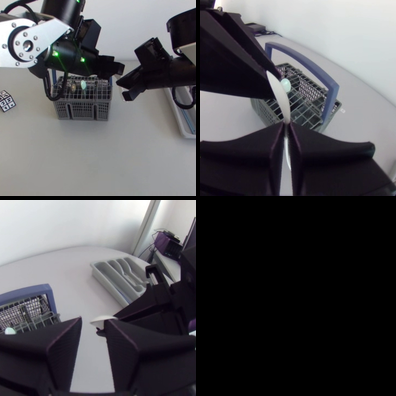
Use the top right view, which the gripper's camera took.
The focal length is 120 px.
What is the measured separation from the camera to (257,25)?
2.963 feet

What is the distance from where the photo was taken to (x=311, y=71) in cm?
20.4

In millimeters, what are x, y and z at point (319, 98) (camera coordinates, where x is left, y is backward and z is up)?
(-52, -296, -2)

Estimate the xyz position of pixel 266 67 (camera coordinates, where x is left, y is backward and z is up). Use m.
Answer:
(0.029, -0.110, 0.028)

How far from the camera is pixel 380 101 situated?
1.642ft

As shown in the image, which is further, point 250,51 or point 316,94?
point 316,94

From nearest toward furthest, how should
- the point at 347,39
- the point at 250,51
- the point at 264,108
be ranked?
the point at 250,51 < the point at 264,108 < the point at 347,39

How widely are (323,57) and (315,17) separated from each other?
0.250m

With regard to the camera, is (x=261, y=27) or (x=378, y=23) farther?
(x=261, y=27)

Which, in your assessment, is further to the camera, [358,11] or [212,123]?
[358,11]

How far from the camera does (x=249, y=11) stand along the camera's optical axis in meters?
1.027

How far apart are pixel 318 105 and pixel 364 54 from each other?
443 mm

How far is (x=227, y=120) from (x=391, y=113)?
667mm

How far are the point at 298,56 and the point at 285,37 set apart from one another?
759 millimetres

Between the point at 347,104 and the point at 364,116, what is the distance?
0.084 m

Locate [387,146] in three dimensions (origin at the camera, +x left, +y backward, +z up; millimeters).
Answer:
(-328, -338, -178)

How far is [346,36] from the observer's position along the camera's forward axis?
549 millimetres

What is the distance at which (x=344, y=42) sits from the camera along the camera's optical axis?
22.66 inches

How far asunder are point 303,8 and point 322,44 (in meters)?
0.270

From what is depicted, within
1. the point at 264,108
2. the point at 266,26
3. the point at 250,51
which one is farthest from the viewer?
the point at 266,26

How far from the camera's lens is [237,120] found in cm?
34.9

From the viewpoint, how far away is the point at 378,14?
36.6 cm

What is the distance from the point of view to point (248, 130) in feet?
1.089
